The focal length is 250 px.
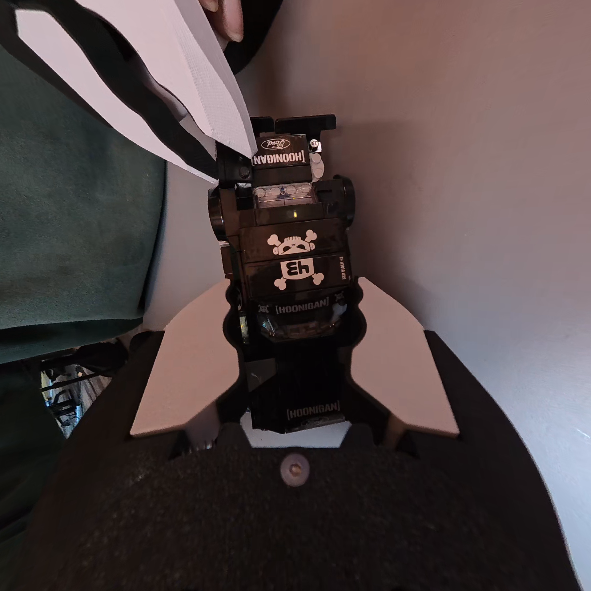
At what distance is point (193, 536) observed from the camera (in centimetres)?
4.1

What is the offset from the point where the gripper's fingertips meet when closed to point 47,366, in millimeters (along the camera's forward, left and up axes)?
(1825, 1972, -574)

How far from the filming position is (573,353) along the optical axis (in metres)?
0.10

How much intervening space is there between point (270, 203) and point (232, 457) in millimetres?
105

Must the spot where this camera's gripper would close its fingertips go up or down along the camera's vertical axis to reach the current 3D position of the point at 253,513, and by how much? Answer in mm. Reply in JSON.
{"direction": "down", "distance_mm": 47}

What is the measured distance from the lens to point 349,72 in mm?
148

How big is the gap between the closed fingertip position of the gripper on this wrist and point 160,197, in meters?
0.24

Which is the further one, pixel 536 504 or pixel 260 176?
pixel 260 176

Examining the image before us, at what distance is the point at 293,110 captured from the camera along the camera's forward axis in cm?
17.4

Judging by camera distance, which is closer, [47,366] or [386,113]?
[386,113]

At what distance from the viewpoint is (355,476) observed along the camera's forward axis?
0.159 ft

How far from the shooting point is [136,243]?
0.29 meters

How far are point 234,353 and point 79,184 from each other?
0.28 meters

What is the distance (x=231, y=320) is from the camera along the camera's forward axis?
0.10 m

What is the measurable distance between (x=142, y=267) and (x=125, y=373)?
27.1 centimetres

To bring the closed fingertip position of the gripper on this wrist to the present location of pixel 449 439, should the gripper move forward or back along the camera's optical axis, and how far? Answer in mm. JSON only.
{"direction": "back", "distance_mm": 86}

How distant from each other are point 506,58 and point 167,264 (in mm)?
324

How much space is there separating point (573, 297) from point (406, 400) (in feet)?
0.31

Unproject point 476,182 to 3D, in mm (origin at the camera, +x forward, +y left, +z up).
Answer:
(117, -85, 53)

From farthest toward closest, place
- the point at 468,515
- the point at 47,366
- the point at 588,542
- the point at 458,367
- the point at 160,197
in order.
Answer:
the point at 47,366 → the point at 160,197 → the point at 588,542 → the point at 458,367 → the point at 468,515

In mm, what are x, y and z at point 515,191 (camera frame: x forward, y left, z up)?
(109, -97, 46)

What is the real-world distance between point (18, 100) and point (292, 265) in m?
0.28

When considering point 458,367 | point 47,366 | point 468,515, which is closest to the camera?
point 468,515

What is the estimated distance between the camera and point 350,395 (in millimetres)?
72

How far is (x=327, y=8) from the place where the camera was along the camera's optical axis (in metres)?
0.15

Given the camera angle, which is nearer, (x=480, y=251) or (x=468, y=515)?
(x=468, y=515)

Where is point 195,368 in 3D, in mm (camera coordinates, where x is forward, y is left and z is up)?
(76, 31, -22)
